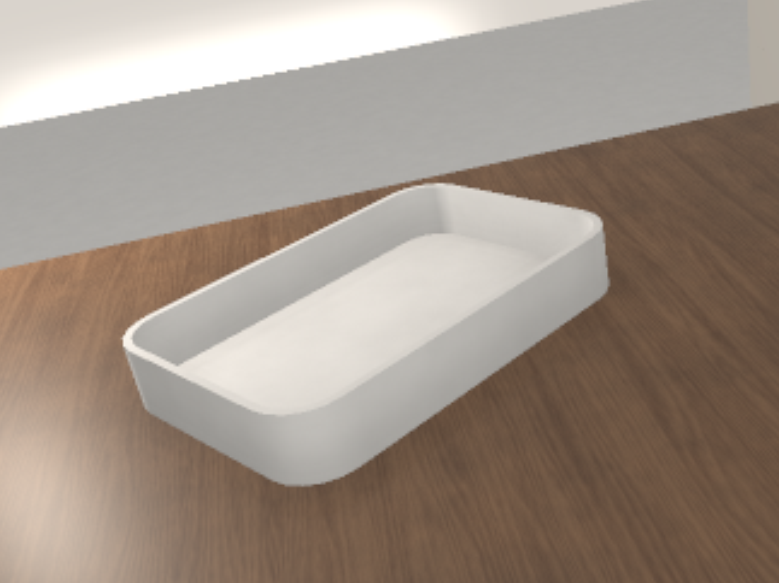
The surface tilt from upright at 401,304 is 90 degrees.
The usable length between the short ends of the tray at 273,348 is 28 cm.
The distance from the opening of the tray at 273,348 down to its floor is 4 cm.
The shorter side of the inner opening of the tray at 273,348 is 19 cm.
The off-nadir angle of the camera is 65 degrees.
